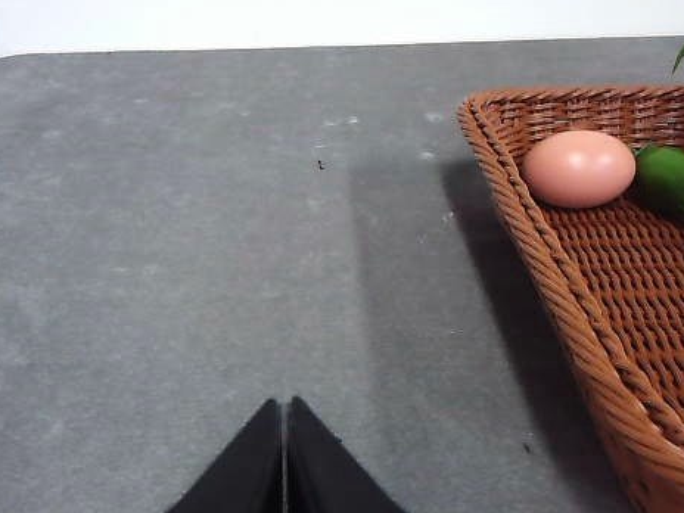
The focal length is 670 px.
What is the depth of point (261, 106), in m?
0.569
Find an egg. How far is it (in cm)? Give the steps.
Position in the image: (580, 167)
Edges: (578, 130), (578, 207)
Apparent size = 207 - 130 = 77 px
True size ~ 4.3 cm
Distance from the camera = focal length * true size / apparent size = 670 * 4.3 / 77 = 37.4 cm
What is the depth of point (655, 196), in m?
0.370
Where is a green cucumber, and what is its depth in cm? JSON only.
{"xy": [681, 187], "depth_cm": 35.5}
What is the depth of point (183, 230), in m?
0.400
